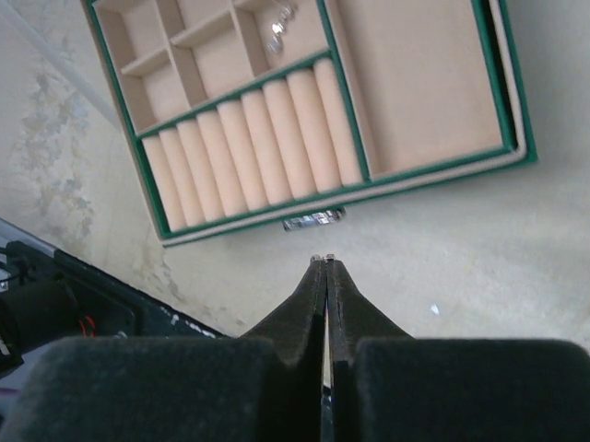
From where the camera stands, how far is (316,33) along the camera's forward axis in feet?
0.680

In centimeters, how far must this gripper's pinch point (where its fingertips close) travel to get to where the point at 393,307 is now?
13.5

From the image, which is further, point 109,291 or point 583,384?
point 109,291

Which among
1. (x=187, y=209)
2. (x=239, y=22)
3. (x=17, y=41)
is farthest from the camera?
(x=17, y=41)

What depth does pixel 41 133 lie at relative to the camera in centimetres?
41.3

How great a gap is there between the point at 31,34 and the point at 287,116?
31.2cm

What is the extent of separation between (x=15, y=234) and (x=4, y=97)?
0.148 meters

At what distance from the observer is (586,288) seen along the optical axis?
0.205m

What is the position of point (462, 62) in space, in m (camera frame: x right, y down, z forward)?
(0.076, -0.073, 0.177)

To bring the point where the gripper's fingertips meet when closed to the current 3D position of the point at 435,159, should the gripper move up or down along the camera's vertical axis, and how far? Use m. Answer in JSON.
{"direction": "up", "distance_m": 0.048}

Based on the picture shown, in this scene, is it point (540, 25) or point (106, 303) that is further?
point (106, 303)

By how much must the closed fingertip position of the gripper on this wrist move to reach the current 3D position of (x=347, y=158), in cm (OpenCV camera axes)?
(1.4, -4.9, 5.1)

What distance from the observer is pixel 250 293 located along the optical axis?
326mm

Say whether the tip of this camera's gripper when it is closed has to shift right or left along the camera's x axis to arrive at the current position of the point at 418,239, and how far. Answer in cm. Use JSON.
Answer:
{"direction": "right", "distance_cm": 6.6}

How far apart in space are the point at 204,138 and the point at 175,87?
4.6 centimetres

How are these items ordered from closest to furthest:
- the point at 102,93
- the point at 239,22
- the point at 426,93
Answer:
1. the point at 426,93
2. the point at 239,22
3. the point at 102,93

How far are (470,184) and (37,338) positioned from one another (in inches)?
15.51

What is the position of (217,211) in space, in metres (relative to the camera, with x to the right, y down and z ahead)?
(-0.047, -0.006, 0.249)

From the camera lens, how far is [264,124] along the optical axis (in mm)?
221

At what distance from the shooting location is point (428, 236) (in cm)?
24.4

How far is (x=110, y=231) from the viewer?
39.4 cm

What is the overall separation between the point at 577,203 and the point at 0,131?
1.724ft

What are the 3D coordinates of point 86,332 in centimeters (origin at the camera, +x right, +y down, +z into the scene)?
(-21.1, 11.4, 42.2)

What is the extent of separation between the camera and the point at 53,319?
397 millimetres

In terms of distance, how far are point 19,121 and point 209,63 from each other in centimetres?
28.7

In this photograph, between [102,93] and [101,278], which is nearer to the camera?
[102,93]

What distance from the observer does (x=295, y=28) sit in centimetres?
21.3
